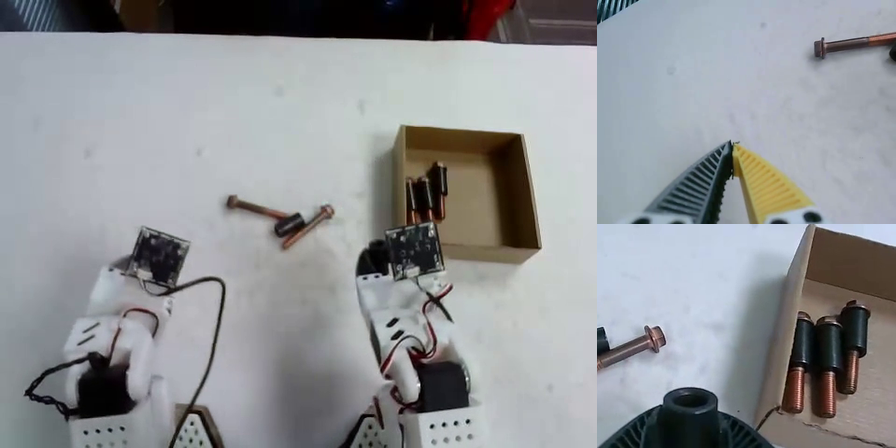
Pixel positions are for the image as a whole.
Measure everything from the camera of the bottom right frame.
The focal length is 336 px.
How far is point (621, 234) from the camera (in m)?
0.298
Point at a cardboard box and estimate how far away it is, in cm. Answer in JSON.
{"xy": [784, 349], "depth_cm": 19.2}
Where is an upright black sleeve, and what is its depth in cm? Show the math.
Position in the image: (690, 445)
Endpoints: (660, 443), (719, 443)
Span in pixels = 719 − 660 = 59 px
Actual span ≈ 2.1 cm
Distance from the camera = focal length × actual span ÷ span in pixels = 336 × 2.1 ÷ 59 = 12.0 cm
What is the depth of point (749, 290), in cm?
27.5
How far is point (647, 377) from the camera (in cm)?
22.9
